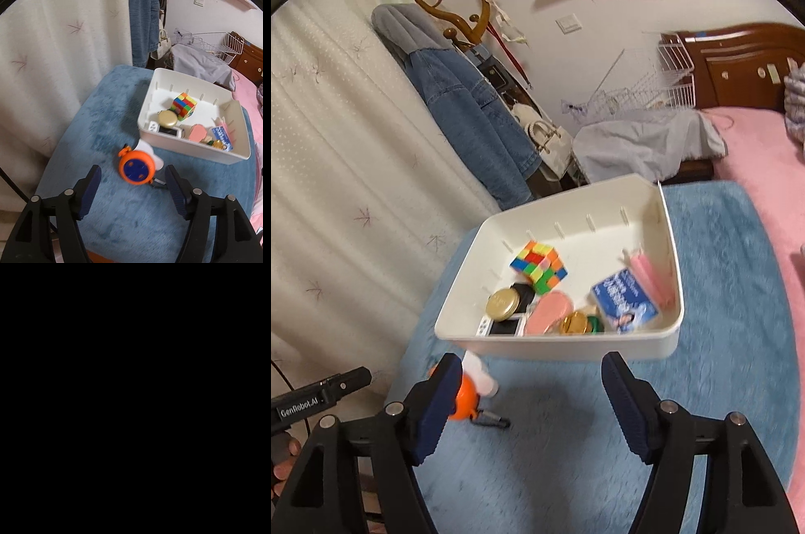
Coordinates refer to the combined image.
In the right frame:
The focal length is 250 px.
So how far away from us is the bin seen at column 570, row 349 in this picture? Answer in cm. approx. 24.3 centimeters
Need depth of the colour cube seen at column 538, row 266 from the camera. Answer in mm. approx. 350 millimeters
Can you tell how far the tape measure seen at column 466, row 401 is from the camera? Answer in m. approx. 0.278 meters
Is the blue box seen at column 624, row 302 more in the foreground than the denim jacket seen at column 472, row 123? yes
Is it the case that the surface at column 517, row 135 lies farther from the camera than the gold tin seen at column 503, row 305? yes
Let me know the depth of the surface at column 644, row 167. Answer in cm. approx. 73.9 centimeters
